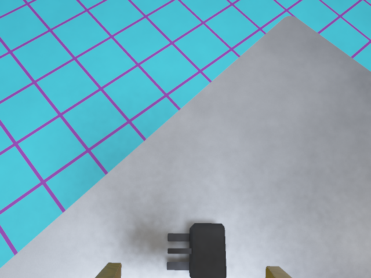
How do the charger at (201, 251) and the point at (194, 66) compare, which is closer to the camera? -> the charger at (201, 251)
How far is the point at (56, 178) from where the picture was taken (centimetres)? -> 26.8 centimetres
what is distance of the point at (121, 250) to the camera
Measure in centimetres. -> 24.9 centimetres
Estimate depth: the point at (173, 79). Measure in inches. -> 12.4 inches
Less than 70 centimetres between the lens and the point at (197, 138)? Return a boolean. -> true
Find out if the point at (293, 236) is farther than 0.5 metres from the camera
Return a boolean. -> false
